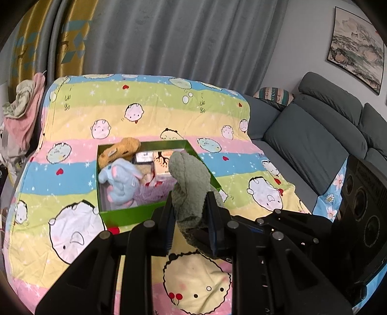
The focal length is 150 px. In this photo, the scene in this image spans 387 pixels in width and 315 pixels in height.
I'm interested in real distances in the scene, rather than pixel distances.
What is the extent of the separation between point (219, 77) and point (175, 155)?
1.21m

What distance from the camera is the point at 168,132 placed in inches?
23.17

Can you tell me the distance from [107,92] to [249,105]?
78.9 centimetres

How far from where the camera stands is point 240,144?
0.71 meters

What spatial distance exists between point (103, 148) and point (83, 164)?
99mm

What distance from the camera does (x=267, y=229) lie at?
111 mm

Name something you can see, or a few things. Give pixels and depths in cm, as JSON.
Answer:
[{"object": "quilt", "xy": [72, 116], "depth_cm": 38.4}]

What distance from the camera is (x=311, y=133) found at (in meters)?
0.69

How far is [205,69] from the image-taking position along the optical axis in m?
0.96

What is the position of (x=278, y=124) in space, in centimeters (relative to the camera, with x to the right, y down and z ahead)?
(56.0, -22.4, 85.0)

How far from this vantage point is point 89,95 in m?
0.40

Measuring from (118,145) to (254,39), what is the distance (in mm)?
1397

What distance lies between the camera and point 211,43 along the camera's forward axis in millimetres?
848

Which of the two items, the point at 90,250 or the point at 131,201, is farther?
the point at 131,201

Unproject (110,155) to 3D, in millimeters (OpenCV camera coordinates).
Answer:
(-168, -7, 266)

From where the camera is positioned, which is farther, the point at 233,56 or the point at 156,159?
the point at 233,56

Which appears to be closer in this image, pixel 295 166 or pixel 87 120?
pixel 87 120

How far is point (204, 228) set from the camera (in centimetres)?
10.8
